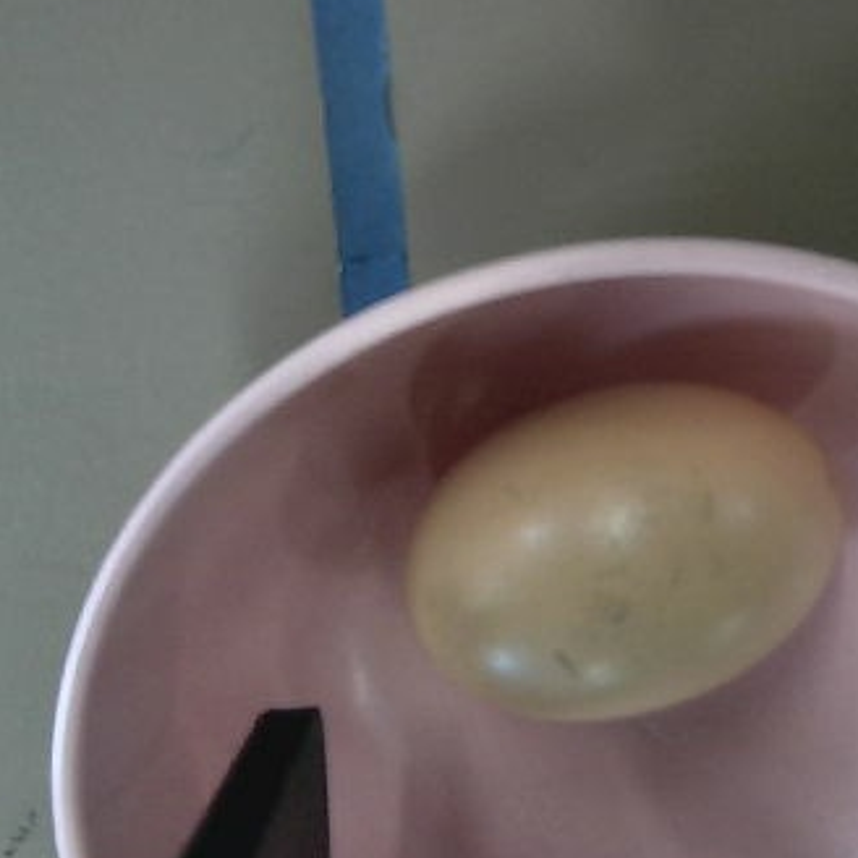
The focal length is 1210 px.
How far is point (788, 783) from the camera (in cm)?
18.6
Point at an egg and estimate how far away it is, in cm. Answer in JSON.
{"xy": [631, 542], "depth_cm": 15.3}
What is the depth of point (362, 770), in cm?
17.3
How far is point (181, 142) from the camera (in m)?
0.17
